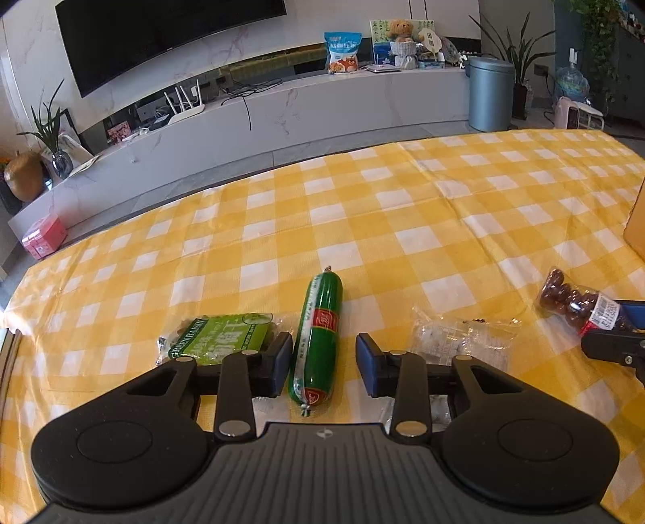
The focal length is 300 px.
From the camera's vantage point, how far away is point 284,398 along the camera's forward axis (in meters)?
0.150

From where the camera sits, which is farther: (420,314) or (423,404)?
(420,314)

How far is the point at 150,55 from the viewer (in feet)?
3.329

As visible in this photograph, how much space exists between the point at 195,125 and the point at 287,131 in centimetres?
45.1

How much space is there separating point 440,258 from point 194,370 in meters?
0.176

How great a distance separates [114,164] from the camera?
122.1 centimetres

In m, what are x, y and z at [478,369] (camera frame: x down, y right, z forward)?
(0.032, 0.049, 0.084)

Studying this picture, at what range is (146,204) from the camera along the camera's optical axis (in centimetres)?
127.5

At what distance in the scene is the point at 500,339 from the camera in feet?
0.480

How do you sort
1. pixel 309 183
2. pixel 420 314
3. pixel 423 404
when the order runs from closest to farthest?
pixel 423 404
pixel 420 314
pixel 309 183

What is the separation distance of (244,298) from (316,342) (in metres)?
0.085

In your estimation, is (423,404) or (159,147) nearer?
(423,404)

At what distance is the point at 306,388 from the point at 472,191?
23.5 centimetres

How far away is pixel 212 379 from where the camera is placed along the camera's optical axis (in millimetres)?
88

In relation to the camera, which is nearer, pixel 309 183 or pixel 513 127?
pixel 309 183

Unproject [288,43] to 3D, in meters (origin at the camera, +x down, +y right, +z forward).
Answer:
(-1.170, -0.188, 1.214)

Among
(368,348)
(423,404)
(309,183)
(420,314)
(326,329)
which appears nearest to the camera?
(423,404)

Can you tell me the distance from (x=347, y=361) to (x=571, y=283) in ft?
0.567

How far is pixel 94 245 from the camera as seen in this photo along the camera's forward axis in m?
0.312

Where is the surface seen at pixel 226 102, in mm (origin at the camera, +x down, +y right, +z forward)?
(-807, -471, 1223)

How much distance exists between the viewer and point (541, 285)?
0.558 feet

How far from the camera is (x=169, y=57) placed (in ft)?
3.659

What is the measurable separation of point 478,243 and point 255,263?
6.82 inches
